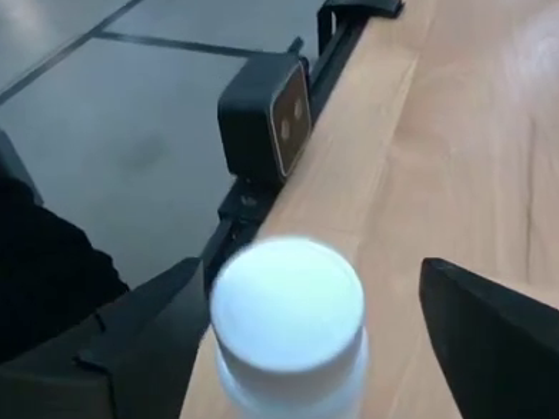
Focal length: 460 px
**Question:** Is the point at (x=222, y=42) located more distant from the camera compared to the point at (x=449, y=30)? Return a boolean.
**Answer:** true

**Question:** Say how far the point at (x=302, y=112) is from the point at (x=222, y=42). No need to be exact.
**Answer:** 204 cm

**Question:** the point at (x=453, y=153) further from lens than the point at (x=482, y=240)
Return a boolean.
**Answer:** true

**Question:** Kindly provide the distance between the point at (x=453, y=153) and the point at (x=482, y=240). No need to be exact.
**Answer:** 6 cm

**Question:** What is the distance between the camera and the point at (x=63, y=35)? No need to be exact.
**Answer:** 229 cm

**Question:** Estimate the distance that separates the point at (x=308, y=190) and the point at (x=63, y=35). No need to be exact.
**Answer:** 250 cm

